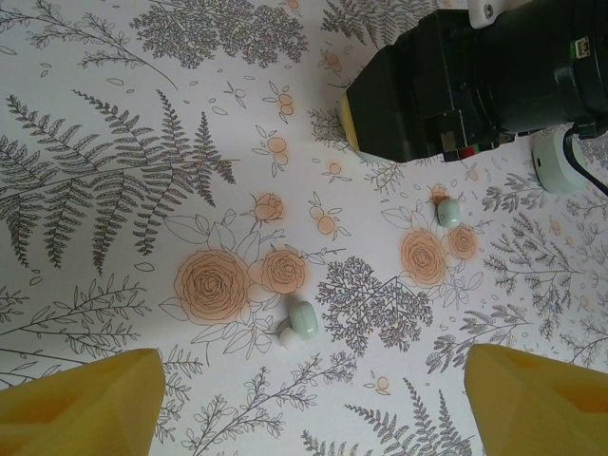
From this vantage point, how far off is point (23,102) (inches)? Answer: roughly 7.4 in
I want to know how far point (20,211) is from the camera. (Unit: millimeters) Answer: roughly 175 mm
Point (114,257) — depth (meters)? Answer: roughly 0.185 m
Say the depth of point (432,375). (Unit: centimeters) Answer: roughly 23.8 cm
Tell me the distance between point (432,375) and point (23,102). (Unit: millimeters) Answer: roughly 283 mm
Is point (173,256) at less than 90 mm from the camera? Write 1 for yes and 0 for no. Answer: 0
